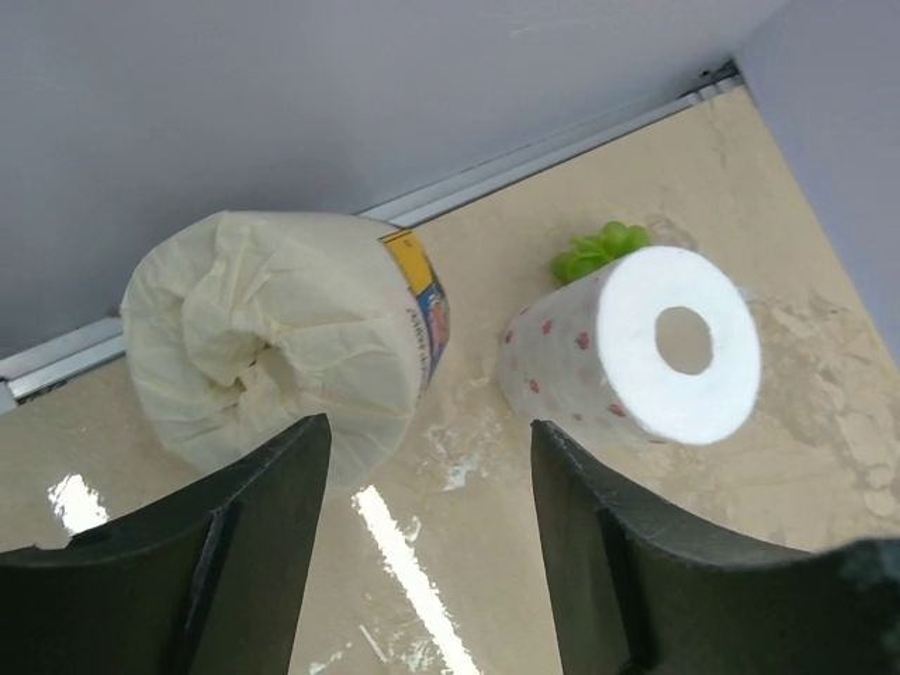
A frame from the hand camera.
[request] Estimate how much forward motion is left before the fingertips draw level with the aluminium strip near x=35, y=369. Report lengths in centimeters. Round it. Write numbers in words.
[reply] eleven centimetres
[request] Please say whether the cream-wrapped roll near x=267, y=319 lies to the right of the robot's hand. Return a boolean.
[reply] false
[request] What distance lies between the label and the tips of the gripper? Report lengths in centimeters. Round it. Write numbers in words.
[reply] nine centimetres
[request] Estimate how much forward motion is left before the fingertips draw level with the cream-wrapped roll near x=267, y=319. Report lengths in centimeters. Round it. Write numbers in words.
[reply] five centimetres
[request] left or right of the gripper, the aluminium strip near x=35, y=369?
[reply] left
